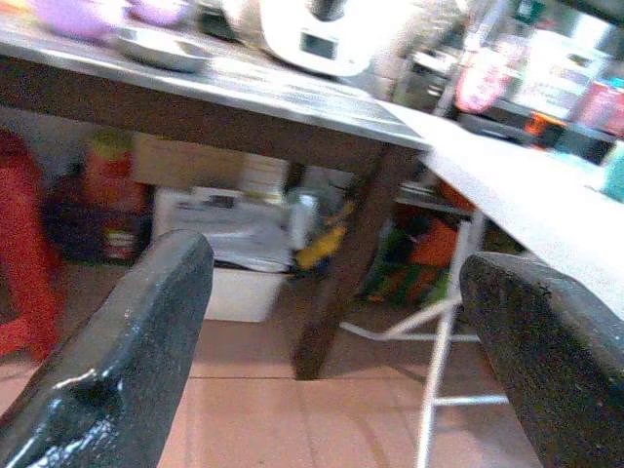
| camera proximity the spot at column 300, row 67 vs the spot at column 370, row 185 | The spot at column 370, row 185. |
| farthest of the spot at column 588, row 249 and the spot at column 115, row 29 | The spot at column 115, row 29. |
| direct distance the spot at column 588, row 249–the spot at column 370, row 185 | 0.375 m. |
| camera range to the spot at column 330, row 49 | 0.949 m. |
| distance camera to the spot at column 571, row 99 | 1.123 m. |
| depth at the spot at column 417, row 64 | 1.147 m. |
